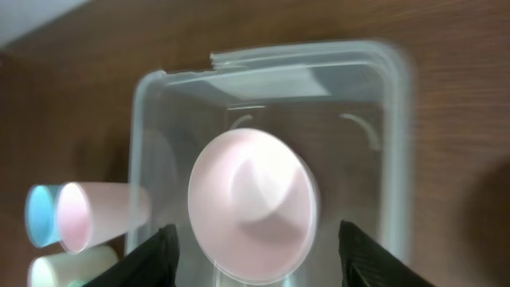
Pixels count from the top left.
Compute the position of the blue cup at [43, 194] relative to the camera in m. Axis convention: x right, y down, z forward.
(-0.277, 0.068, 0.339)
